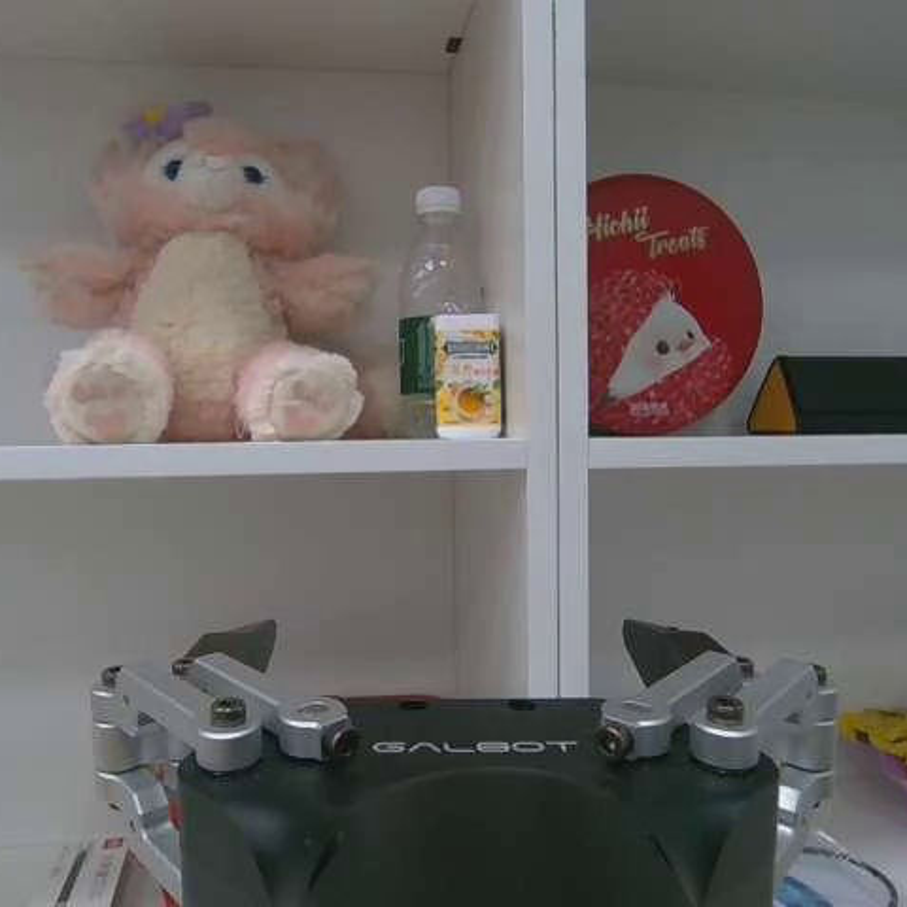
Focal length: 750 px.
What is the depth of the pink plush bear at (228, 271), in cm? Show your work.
Real size ≈ 23.7 cm
Endpoints: (34, 276), (371, 269)
Size in the image = √((371 − 34)² + (276 − 269)²) = 337 px
Distance from the camera = focal length × real size / size in the image = 750 × 23.7 / 337 = 52.7 cm
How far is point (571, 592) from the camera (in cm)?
44.2
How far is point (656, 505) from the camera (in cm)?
69.8
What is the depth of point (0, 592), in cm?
62.7
